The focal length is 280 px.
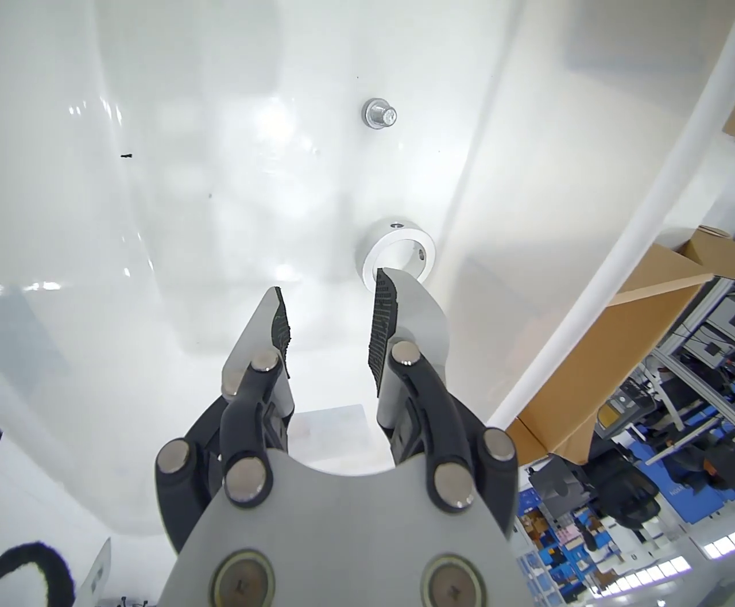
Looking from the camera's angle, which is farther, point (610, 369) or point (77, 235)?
point (610, 369)

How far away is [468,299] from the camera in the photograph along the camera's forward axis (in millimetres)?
198

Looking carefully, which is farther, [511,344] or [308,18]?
[511,344]

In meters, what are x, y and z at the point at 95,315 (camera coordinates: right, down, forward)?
(-0.151, 0.011, 0.156)

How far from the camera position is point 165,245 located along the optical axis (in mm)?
143

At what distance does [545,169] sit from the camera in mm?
176

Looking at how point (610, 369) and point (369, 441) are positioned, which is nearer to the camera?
point (369, 441)

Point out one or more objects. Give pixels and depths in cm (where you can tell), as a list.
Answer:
- small silver bolt [379,114]: 11.9 cm
- silver metal collar ring [397,253]

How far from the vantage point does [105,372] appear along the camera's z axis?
0.596ft

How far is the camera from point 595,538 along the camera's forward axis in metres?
3.118

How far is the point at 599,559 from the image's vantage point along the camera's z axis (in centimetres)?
304.7

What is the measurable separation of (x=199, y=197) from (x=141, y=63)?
0.055 meters

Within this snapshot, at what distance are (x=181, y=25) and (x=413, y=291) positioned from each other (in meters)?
0.134

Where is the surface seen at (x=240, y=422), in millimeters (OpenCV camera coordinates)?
(-28, 32, 68)

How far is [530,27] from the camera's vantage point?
0.123 meters

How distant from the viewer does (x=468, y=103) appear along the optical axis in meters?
0.139

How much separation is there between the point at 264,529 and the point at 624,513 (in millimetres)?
4121

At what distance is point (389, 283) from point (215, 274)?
0.107 meters
